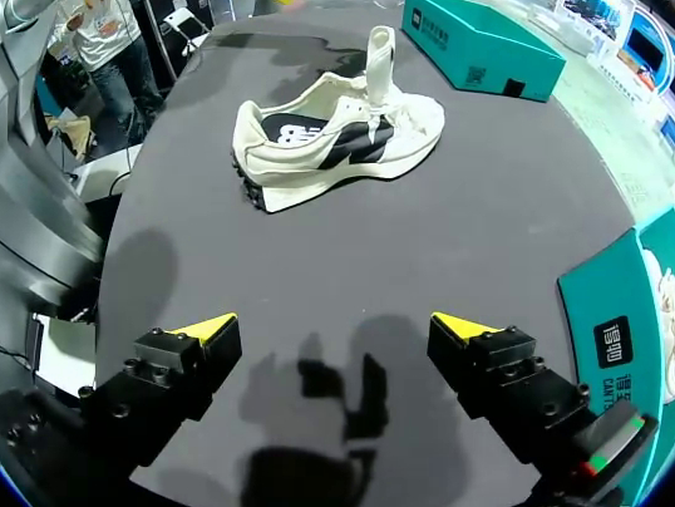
(1) distance camera the shoe near (336, 141)
Solution: Depth: 25 cm.
(2) Determine whether pixel (366, 389) or pixel (221, 236) is closer to the camera.
Solution: I'd say pixel (366, 389).
(3) camera-to-pixel (109, 208) minus camera-to-pixel (182, 103)?
Solution: My estimate is 20 cm.
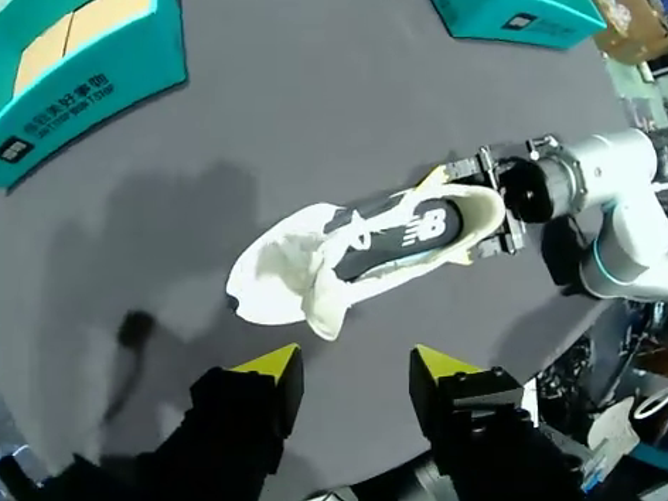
(4) distance camera pixel (395, 229)
Solution: Depth: 32 cm.
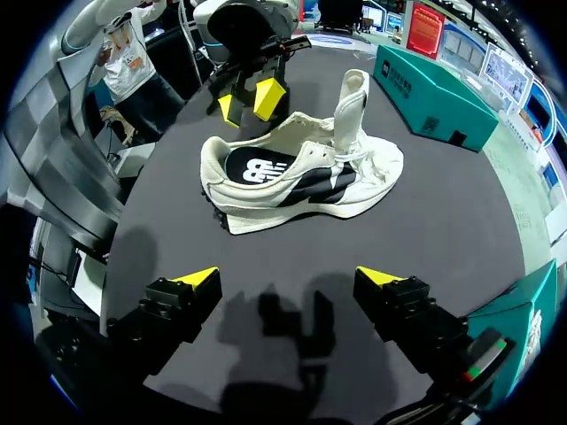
(5) distance camera the shoe near (310, 177)
Solution: Depth: 19 cm.
